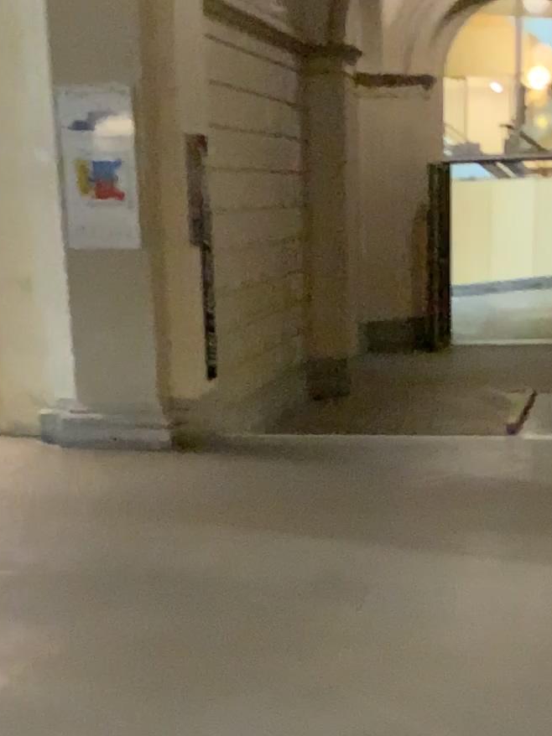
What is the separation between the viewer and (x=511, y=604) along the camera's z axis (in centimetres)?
471

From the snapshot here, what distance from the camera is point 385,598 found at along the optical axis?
15.8 feet

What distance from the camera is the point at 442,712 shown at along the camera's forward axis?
3.77 m

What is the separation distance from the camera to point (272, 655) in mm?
4277
